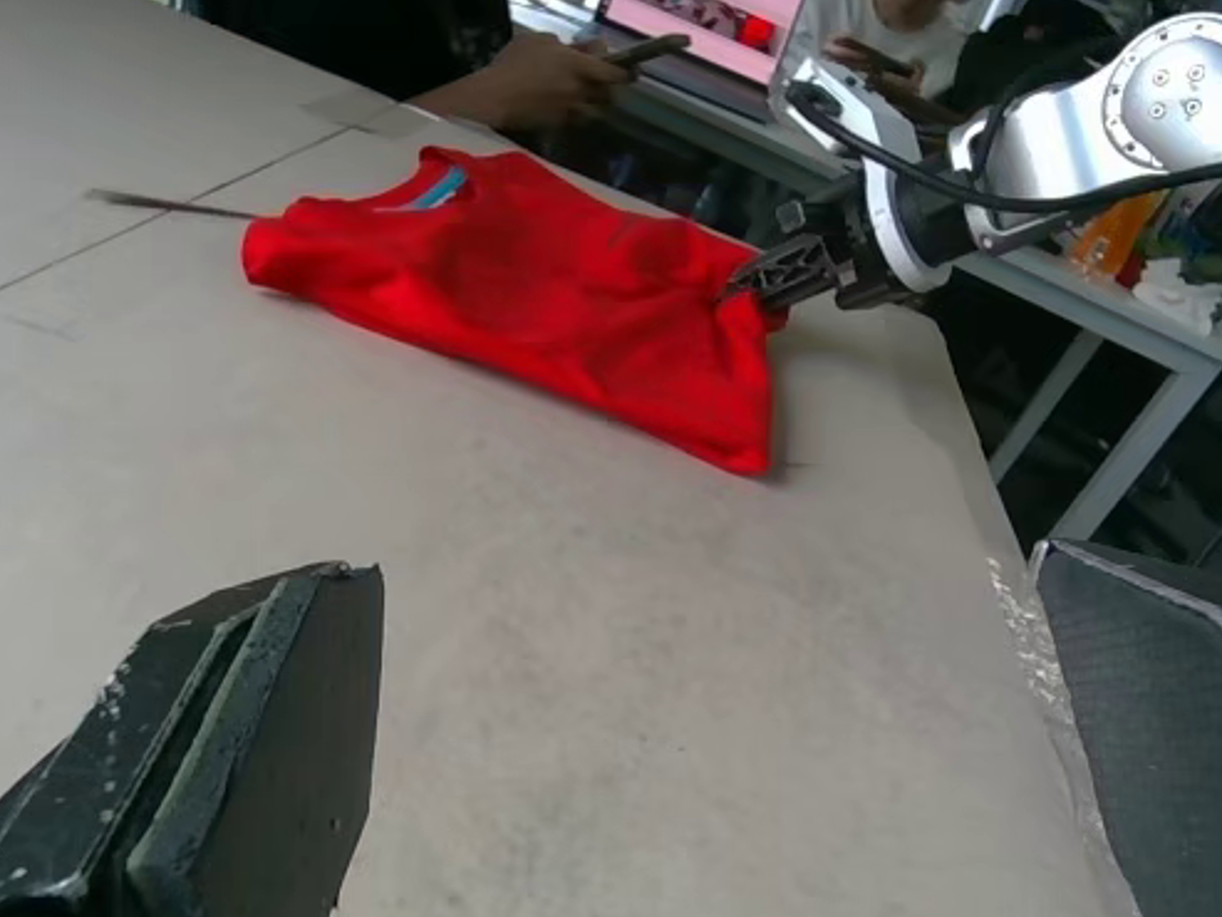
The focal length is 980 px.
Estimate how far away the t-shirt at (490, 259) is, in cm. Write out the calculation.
Actual size ≈ 22.4 cm
Endpoints: (342, 201), (766, 367)
Apparent size = sqrt((766 - 342)^2 + (367 - 201)^2) = 455 px
Distance from the camera = focal length * actual size / apparent size = 980 * 22.4 / 455 = 48.2 cm
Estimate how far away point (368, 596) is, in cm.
9.8
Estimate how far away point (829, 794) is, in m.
0.281
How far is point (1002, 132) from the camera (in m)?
0.434
